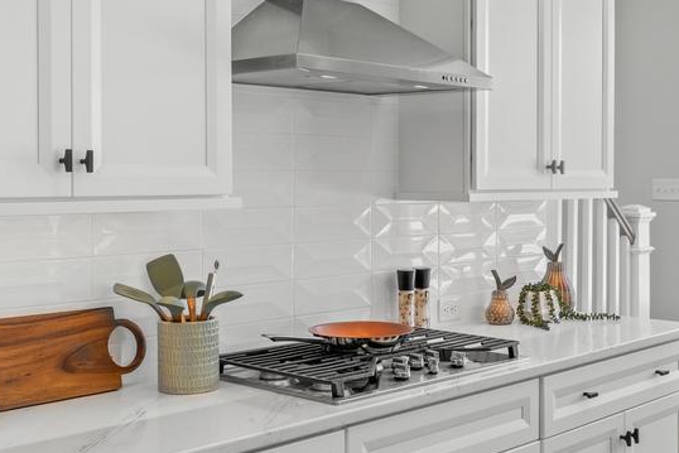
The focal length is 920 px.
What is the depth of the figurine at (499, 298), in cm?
337.3
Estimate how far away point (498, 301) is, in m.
3.321
